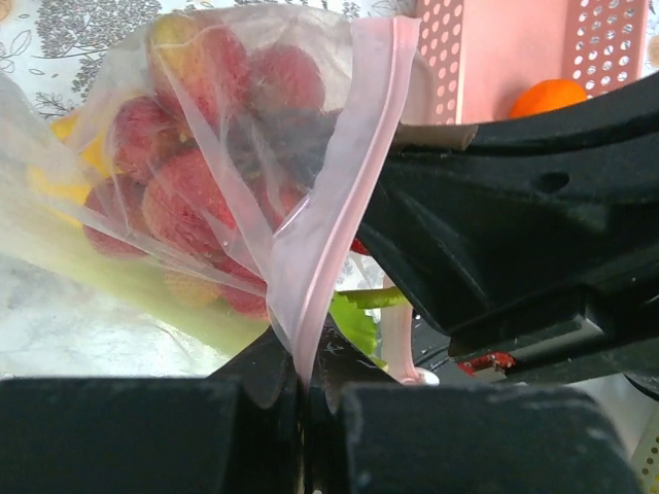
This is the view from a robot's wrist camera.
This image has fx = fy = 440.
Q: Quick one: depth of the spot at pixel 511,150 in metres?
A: roughly 0.127 m
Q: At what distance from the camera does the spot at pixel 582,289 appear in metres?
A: roughly 0.117 m
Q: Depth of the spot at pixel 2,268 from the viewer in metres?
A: roughly 0.296 m
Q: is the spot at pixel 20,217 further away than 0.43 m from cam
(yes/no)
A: no
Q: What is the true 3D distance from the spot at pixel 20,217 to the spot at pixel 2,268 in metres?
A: roughly 0.042 m
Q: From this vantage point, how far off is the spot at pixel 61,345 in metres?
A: roughly 0.316 m
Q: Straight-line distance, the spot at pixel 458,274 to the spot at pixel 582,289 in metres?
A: roughly 0.037 m
